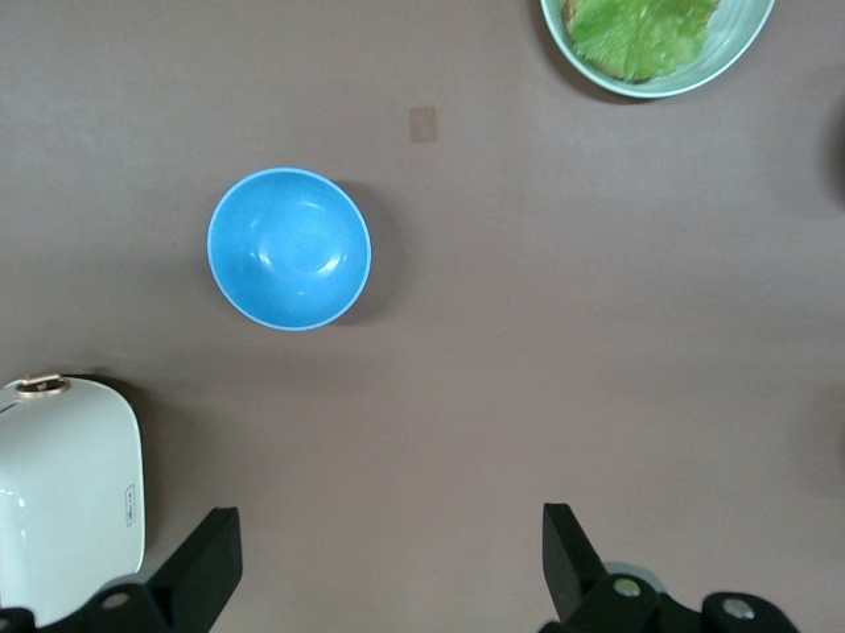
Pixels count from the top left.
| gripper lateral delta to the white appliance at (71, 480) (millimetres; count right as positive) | -275 |
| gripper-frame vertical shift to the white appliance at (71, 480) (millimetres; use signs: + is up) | -86 |
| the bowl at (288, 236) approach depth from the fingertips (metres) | 0.31 |
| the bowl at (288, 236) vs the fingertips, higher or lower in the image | higher |
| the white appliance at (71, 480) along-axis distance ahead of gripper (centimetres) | 24 |
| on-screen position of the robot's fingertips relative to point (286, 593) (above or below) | above |
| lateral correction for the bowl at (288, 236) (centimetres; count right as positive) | -12 |
